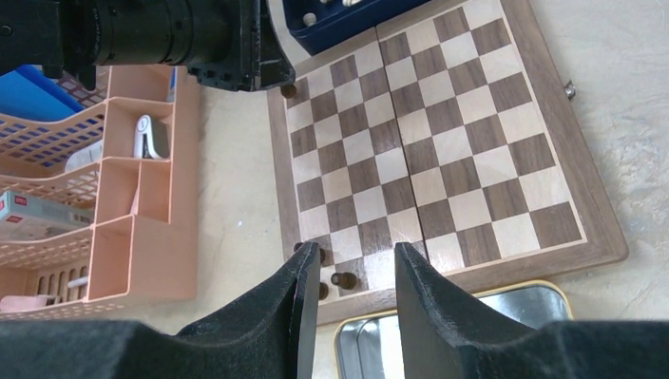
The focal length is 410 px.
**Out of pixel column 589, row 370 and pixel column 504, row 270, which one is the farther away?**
pixel column 504, row 270

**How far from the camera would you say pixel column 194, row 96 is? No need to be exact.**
22 inches

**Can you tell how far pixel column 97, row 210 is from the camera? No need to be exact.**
19 inches

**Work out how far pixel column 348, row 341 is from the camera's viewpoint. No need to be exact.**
14 inches

